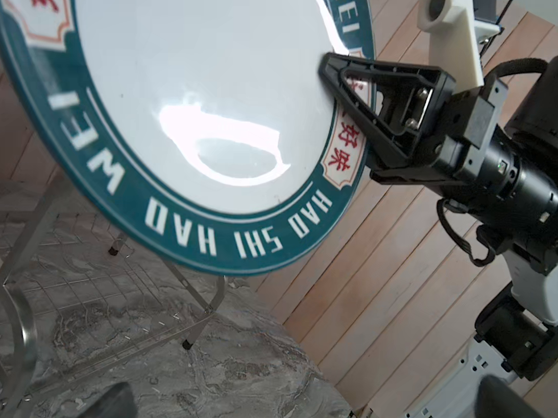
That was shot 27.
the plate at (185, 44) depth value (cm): 15.6
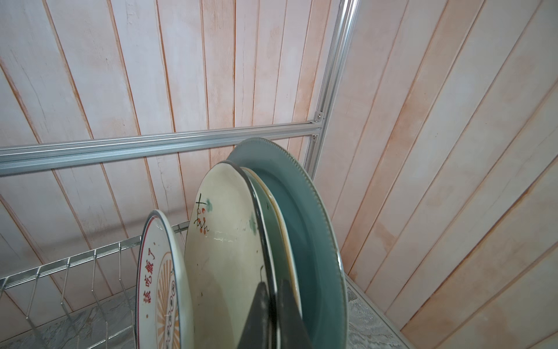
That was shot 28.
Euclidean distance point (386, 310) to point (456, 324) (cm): 16.9
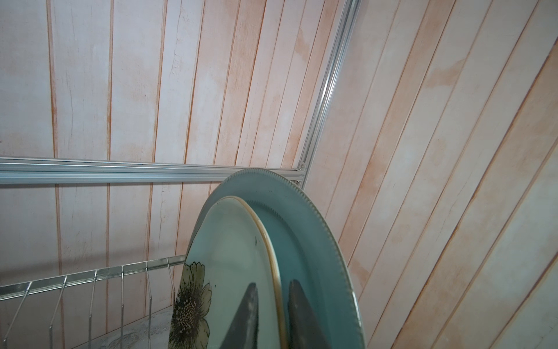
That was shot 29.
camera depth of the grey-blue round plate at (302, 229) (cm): 11.8
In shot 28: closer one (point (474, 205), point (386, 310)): point (474, 205)
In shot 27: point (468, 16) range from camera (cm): 22.4
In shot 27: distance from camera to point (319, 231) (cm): 19.7
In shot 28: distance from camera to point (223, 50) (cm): 41.5
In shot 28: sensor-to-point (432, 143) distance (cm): 42.4
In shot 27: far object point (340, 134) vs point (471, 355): point (471, 355)
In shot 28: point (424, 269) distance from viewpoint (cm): 48.2
